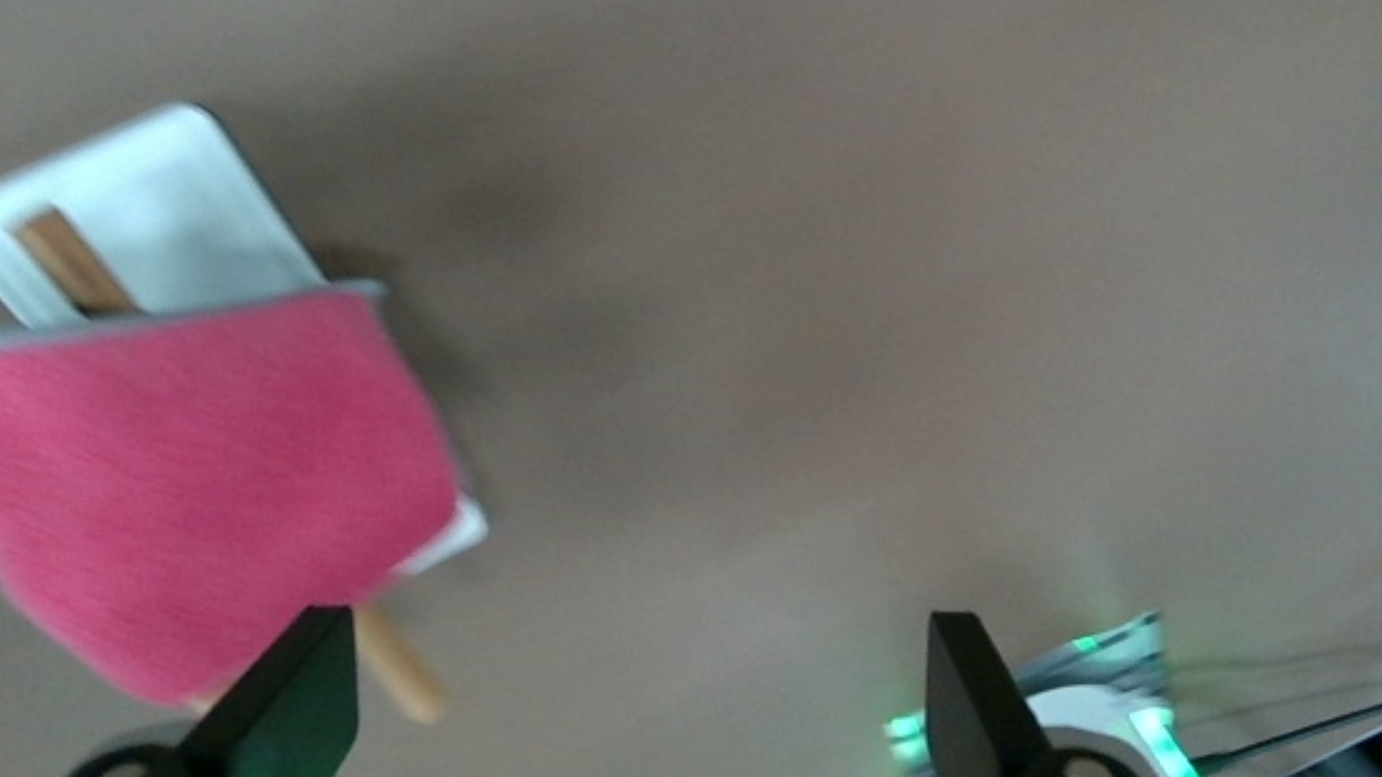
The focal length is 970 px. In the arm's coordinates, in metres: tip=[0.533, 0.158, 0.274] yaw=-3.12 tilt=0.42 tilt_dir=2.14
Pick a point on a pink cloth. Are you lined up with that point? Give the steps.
Pink cloth: pixel (168, 483)
Going straight down, the gripper lands at: (529, 135)
Error right in the picture ≈ -0.125 m
Error up in the picture ≈ -0.057 m
Picture right, in the arm's axes = (cos(yaw), sin(yaw)) = (cos(-3.12), sin(-3.12)) = (-1.000, -0.022)
Picture up, in the arm's axes = (-sin(yaw), cos(yaw)) = (0.022, -1.000)
Move = error right × picture right + error up × picture up = -0.125 × (-1.000, -0.022) + (-0.057) × (0.022, -1.000) = (0.124, 0.060) m
Target = tip + move = (0.533, 0.158) + (0.124, 0.060) = (0.657, 0.218) m
Length of the move = √(0.124² + 0.060²) = 0.138 m
Lined up (within 0.02 m)? 0.138 ≥ 0.02, so no
